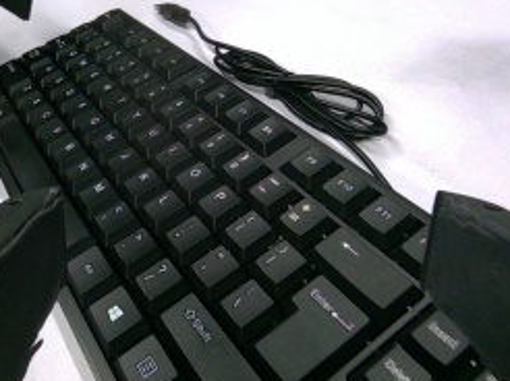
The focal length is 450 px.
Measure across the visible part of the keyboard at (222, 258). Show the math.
True size: about 13.0 cm
Endpoints: (72, 330), (381, 183)
Size in pixels = sqrt((381 - 72)^2 + (330 - 183)^2) = 342 px
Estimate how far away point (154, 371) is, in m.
0.143
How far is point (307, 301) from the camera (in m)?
0.148
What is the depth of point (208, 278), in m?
0.162
